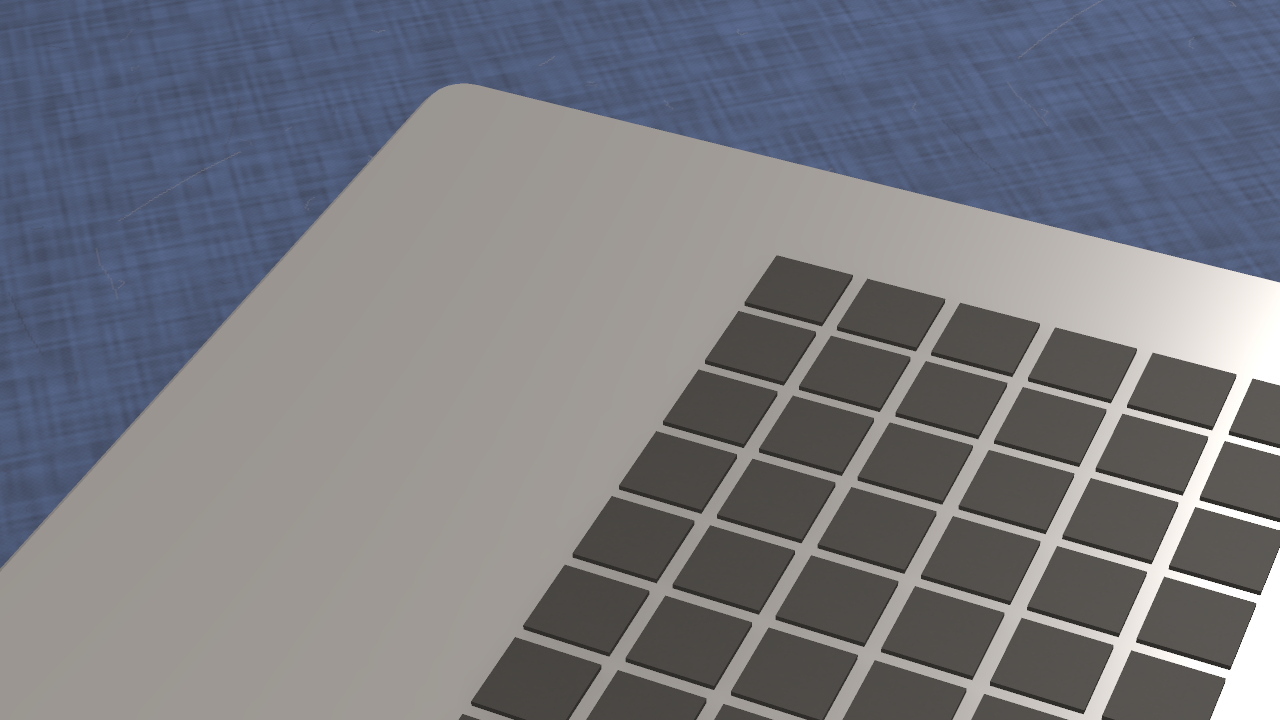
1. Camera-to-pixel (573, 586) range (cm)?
approx. 46.9 cm
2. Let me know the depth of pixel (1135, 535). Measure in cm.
approx. 47.6 cm
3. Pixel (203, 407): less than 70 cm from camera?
yes
